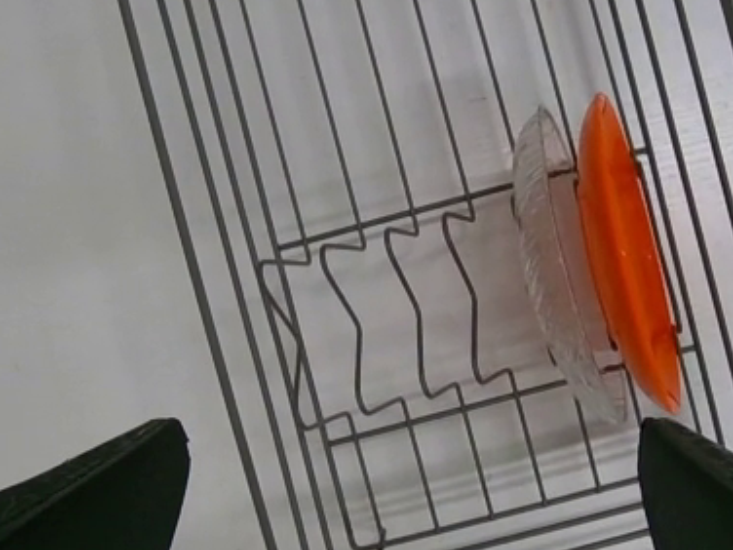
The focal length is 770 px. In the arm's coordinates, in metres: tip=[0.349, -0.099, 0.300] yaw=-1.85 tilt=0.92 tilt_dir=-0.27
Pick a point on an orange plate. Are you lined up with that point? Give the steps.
Orange plate: at (618, 235)
Spot straight below the gripper: (431, 396)
Gap right in the image ≈ 0.076 m
Gap up in the image ≈ 0.066 m
Image right, in the arm's axes = (cos(yaw), sin(yaw)) = (cos(-1.85), sin(-1.85)) = (-0.276, -0.961)
Image up, in the arm's axes = (-sin(yaw), cos(yaw)) = (0.961, -0.276)
Move = gap right × image right + gap up × image up = 0.076 × (-0.276, -0.961) + 0.066 × (0.961, -0.276) = (0.042, -0.091) m
Target = tip + move = (0.349, -0.099) + (0.042, -0.091) = (0.391, -0.190) m
Distance to move = √(0.042² + (-0.091)²) = 0.100 m
Lined up (within 0.02 m)? 0.100 ≥ 0.02, so no
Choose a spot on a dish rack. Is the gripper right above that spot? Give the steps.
Dish rack: at (349, 38)
Spot straight below the gripper: (431, 396)
Gap right in the image ≈ -0.044 m
Gap up in the image ≈ 0.202 m
Image right, in the arm's axes = (cos(yaw), sin(yaw)) = (cos(-1.85), sin(-1.85)) = (-0.276, -0.961)
Image up, in the arm's axes = (-sin(yaw), cos(yaw)) = (0.961, -0.276)
Move = gap right × image right + gap up × image up = -0.044 × (-0.276, -0.961) + 0.202 × (0.961, -0.276) = (0.206, -0.013) m
Target = tip + move = (0.349, -0.099) + (0.206, -0.013) = (0.555, -0.112) m
Distance to move = √(0.206² + (-0.013)²) = 0.206 m
Lined up (within 0.02 m)? 0.206 ≥ 0.02, so no
